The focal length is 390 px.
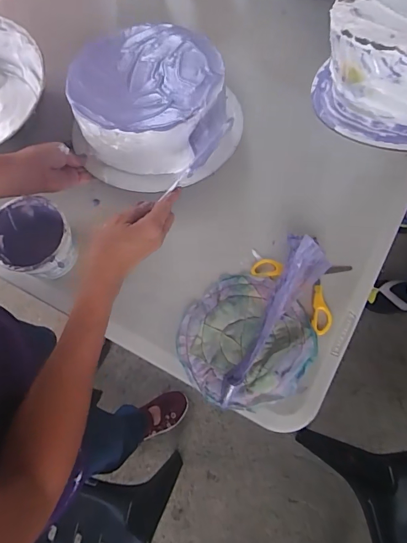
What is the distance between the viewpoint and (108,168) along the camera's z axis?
0.53m

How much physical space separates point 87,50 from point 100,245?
301 mm

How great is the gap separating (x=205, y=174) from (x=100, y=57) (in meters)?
0.20

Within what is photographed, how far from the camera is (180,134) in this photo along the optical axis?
0.47 metres

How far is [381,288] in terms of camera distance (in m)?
1.17

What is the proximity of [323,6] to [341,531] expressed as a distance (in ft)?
3.87

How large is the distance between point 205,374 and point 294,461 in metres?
0.76

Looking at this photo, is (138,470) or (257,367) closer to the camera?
(257,367)

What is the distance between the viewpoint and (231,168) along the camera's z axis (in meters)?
0.56

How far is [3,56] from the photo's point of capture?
1.870ft

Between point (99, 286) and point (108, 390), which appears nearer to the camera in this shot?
point (99, 286)

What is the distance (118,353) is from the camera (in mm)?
1180

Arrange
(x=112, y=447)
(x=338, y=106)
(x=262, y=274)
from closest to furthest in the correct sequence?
(x=338, y=106), (x=262, y=274), (x=112, y=447)

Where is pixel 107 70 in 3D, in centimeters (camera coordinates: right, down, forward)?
(-12.1, -25.4, 49.8)

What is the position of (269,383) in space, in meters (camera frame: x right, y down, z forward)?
(0.078, 0.132, 0.462)

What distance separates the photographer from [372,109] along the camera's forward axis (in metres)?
0.40

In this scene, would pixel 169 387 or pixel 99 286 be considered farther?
pixel 169 387

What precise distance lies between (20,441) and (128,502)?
0.51 metres

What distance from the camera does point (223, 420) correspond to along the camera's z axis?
3.585ft

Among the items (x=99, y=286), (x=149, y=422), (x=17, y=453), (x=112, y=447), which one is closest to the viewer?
(x=17, y=453)

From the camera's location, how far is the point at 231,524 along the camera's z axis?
1042 mm

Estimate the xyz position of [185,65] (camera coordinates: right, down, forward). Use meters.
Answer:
(-0.023, -0.261, 0.499)

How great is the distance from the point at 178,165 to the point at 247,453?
883mm
